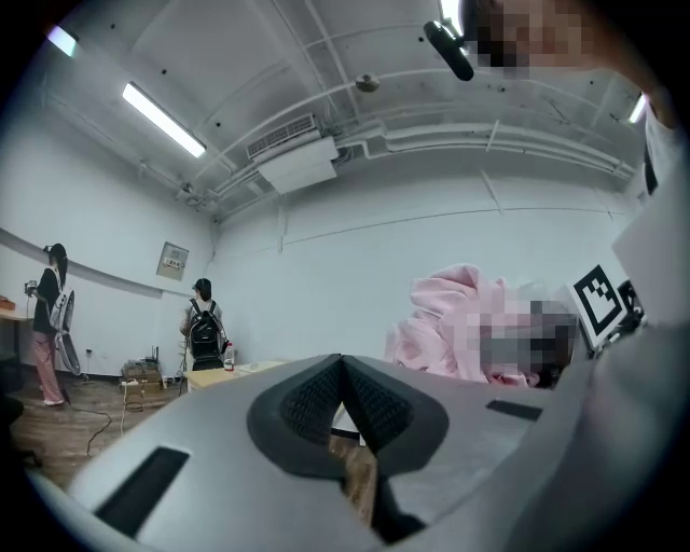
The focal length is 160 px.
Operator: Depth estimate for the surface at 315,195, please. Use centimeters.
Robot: Depth: 218.2 centimeters.
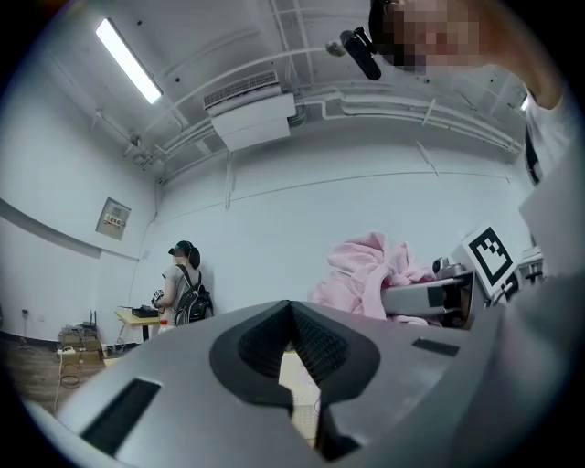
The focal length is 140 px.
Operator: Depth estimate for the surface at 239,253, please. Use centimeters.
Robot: Depth: 136.2 centimeters.
